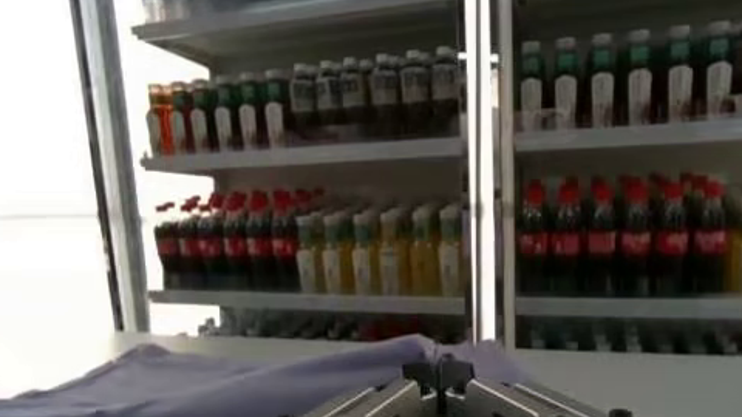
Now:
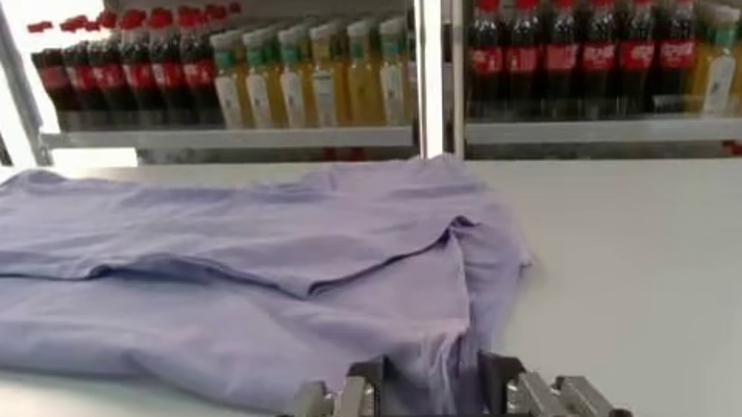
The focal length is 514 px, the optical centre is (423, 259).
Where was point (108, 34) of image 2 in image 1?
[216, 212]
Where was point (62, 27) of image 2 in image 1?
[181, 207]
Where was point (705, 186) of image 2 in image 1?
[725, 385]
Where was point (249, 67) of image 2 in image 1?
[326, 242]
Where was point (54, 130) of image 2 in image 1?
[159, 287]
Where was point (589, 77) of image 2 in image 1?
[629, 260]
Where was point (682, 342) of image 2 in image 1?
out of view
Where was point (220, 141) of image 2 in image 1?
[294, 303]
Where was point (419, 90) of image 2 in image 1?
[472, 269]
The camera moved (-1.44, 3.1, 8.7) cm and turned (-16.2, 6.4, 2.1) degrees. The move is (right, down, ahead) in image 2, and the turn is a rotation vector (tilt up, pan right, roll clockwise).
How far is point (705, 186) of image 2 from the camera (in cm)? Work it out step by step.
Same point in image 1: (725, 385)
Lens distortion: small
Without the rotation = (725, 385) rotated by (16.2, -6.4, -2.1) degrees = (647, 225)
Parallax in x = 647 - 705 = -58 px
Pixels from centre = 647 - 423 = 224 px
Depth = (focal length * move right - pixels from centre * move ahead) / parallax = (514 * (-1.44) - 224 * 8.7) / (-58) = (-740.16 - 1948.8) / (-58) = -2688.96 / (-58) = 46.4 cm
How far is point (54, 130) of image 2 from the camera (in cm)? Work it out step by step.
Same point in image 1: (159, 287)
Lens distortion: small
Without the rotation = (159, 287) rotated by (16.2, -6.4, -2.1) degrees = (73, 148)
Parallax in x = 73 - 54 = 19 px
Pixels from centre = 73 - 423 = -350 px
Depth = (focal length * move right - pixels from centre * move ahead) / parallax = (514 * (-1.44) - (-350) * 8.7) / 19 = (-740.16 - (-3045)) / 19 = 2304.84 / 19 = 121.3 cm
